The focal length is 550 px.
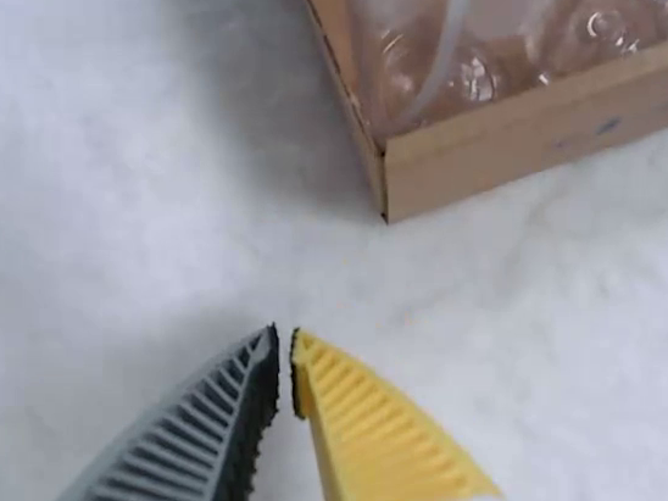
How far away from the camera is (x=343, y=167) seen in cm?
18.9

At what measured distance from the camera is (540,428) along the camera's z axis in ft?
0.550

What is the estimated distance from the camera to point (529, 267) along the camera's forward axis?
177mm

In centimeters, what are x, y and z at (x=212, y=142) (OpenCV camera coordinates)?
(-4.3, -3.8, 19.4)

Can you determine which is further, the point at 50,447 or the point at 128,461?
the point at 50,447

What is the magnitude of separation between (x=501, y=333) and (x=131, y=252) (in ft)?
0.410

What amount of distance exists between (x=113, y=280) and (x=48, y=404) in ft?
0.147

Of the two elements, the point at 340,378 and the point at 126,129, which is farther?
the point at 126,129

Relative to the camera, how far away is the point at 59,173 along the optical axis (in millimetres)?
195

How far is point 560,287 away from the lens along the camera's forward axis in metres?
0.175

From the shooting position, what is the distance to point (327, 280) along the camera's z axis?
183 millimetres

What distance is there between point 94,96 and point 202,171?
0.051 metres

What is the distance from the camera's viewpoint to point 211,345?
0.180m

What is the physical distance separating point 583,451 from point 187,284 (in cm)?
13.3

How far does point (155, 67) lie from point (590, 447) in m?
0.191

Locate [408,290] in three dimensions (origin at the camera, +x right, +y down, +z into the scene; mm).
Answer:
(24, 13, 179)

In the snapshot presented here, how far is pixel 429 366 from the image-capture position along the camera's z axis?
17.3 cm

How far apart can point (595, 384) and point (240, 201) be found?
0.411 ft

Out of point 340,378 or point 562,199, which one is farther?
point 562,199

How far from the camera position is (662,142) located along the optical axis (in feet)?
0.593

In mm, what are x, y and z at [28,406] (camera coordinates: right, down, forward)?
(-101, 51, 179)
